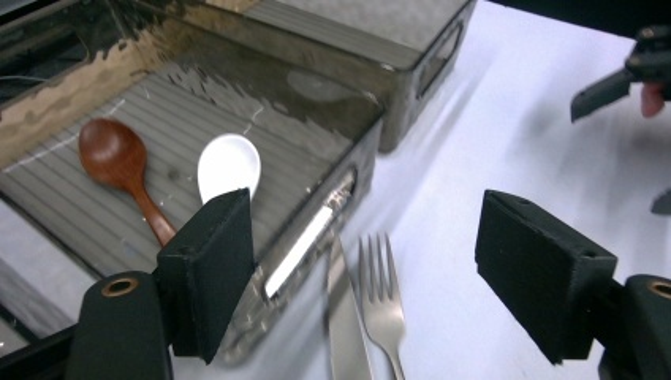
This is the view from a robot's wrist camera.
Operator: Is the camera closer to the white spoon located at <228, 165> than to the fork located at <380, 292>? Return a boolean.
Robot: False
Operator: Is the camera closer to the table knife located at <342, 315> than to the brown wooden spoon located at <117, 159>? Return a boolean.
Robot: True
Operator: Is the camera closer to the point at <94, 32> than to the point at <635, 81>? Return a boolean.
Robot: False
